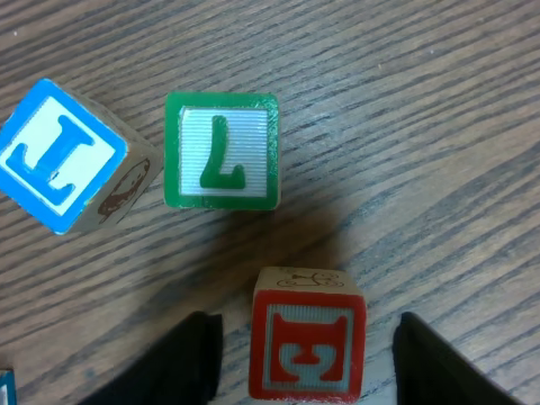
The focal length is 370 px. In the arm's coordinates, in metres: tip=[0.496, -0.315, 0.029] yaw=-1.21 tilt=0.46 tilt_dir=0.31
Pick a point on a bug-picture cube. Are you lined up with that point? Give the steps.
Bug-picture cube: at (309, 304)
Spot straight below the gripper: (291, 332)
Error right in the image ≈ 0.005 m
Error up in the image ≈ 0.008 m
Image right, in the arm's axes = (cos(yaw), sin(yaw)) = (cos(-1.21), sin(-1.21)) = (0.353, -0.936)
Image up, in the arm's axes = (-sin(yaw), cos(yaw)) = (0.936, 0.353)
Move = error right × image right + error up × image up = 0.005 × (0.353, -0.936) + 0.008 × (0.936, 0.353) = (0.009, -0.002) m
Target = tip + move = (0.496, -0.315) + (0.009, -0.002) = (0.505, -0.317) m
Distance to move = √(0.009² + (-0.002)²) = 0.009 m
Lined up (within 0.02 m)? 0.009 < 0.02, so yes
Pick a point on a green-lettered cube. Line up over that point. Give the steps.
Green-lettered cube: at (222, 124)
Spot straight below the gripper: (291, 332)
Error right in the image ≈ -0.018 m
Error up in the image ≈ 0.054 m
Image right, in the arm's axes = (cos(yaw), sin(yaw)) = (cos(-1.21), sin(-1.21)) = (0.353, -0.936)
Image up, in the arm's axes = (-sin(yaw), cos(yaw)) = (0.936, 0.353)
Move = error right × image right + error up × image up = -0.018 × (0.353, -0.936) + 0.054 × (0.936, 0.353) = (0.044, 0.036) m
Target = tip + move = (0.496, -0.315) + (0.044, 0.036) = (0.540, -0.279) m
Distance to move = √(0.044² + 0.036²) = 0.057 m
Lined up before moving (within 0.02 m)? 0.057 ≥ 0.02, so no
